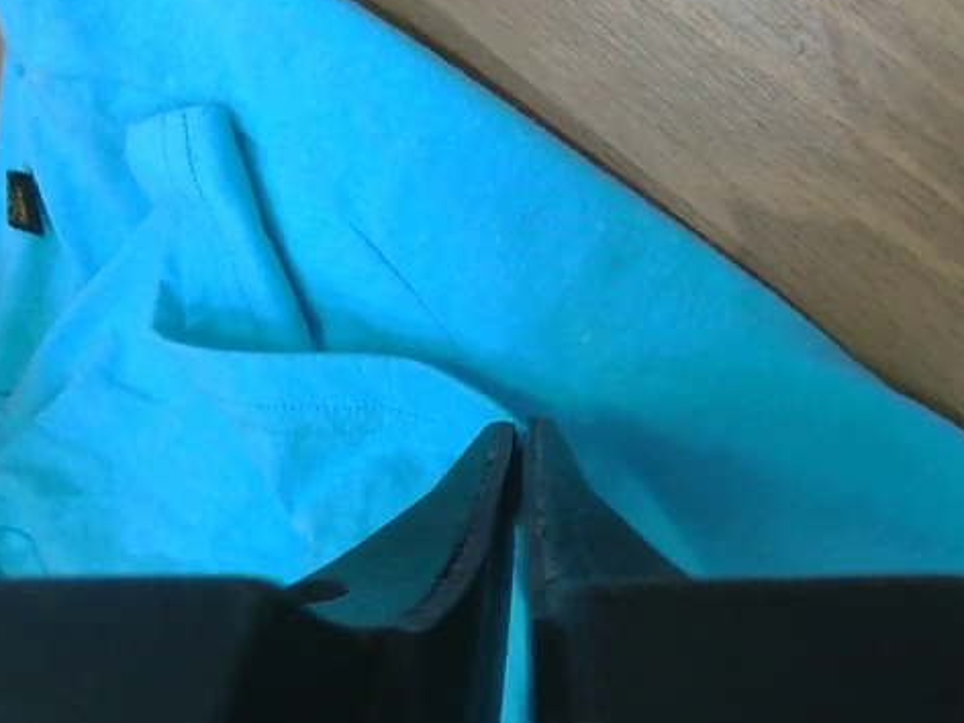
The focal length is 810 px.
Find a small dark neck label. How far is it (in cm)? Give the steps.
Pixel: (21, 186)
Edges: (18, 173), (26, 231)
Size in pixels = √((26 - 18)² + (231 - 173)²) = 59 px
Actual size ≈ 1.6 cm
Distance from the camera = focal length · actual size / size in pixels = 810 · 1.6 / 59 = 22.0 cm
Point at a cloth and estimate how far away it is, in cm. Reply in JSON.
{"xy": [315, 262], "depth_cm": 18.3}
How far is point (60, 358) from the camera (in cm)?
22.7
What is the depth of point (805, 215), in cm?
14.3
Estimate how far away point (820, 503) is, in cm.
14.9
